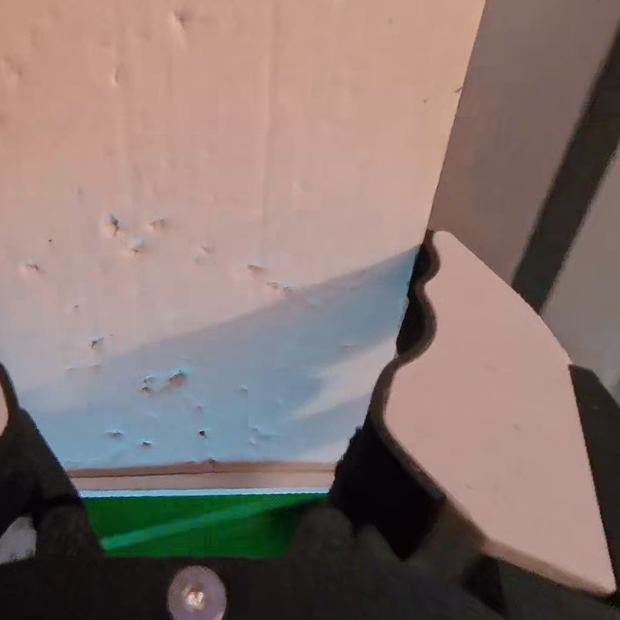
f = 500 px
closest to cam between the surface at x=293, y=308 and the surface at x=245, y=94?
the surface at x=245, y=94
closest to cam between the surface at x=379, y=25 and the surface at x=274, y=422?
the surface at x=379, y=25
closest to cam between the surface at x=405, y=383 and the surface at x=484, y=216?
the surface at x=405, y=383
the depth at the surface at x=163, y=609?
Roughly 2.0 inches.
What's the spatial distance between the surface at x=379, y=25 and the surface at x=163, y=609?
It comes to 3.7 inches.
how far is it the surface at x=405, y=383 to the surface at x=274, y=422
Around 2.8 inches.
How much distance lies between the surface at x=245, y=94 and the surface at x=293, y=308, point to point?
The distance is about 2.1 inches.
